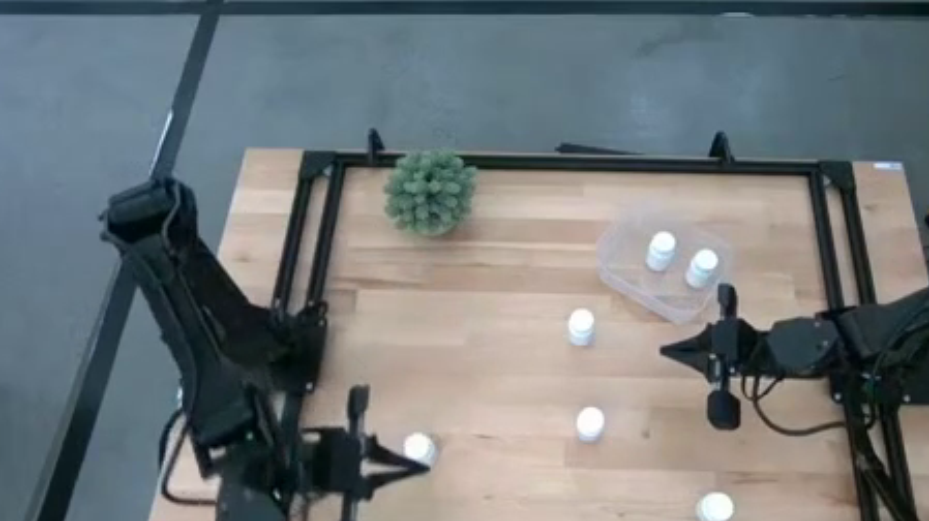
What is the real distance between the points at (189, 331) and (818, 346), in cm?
67.7
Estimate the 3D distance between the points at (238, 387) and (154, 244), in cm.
17.0
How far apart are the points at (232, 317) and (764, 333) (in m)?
0.692
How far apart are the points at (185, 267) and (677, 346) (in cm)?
62.6
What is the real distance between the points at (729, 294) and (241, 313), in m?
0.645
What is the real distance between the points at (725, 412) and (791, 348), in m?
0.125
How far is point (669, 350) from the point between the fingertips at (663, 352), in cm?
1.1
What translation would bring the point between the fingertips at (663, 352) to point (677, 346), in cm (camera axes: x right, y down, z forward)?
1.7, -1.0, -1.4
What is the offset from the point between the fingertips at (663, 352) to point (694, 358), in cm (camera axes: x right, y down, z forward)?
3.6, 0.4, -3.4
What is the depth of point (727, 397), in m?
0.826
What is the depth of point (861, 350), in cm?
79.3
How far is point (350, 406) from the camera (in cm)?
75.4
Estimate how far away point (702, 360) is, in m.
0.860
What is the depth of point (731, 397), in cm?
82.9
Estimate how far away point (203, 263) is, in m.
0.795
